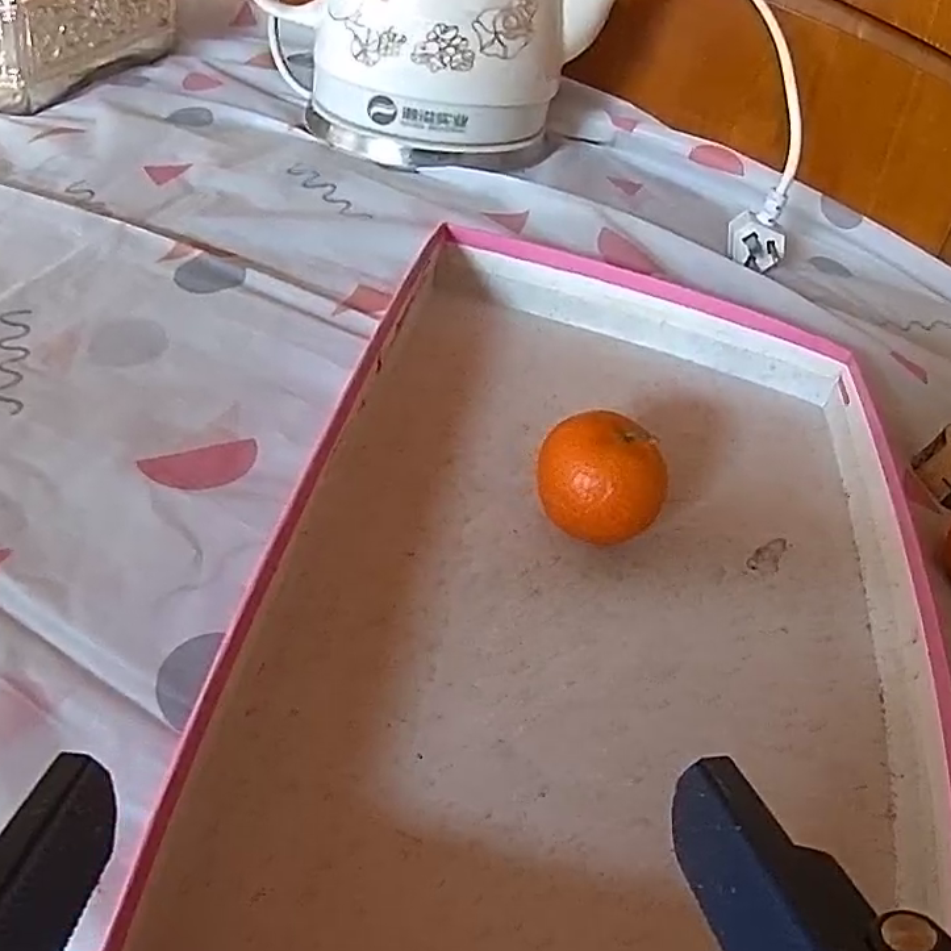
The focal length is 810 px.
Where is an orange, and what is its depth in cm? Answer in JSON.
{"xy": [599, 463], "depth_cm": 22.0}
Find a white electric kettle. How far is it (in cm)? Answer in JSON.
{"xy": [446, 19], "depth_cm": 36.2}
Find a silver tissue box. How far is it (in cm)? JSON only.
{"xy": [15, 30], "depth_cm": 40.7}
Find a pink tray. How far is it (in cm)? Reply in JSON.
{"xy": [409, 885], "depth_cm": 16.8}
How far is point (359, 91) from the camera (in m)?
0.406
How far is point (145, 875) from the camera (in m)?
0.137
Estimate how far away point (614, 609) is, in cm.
22.7
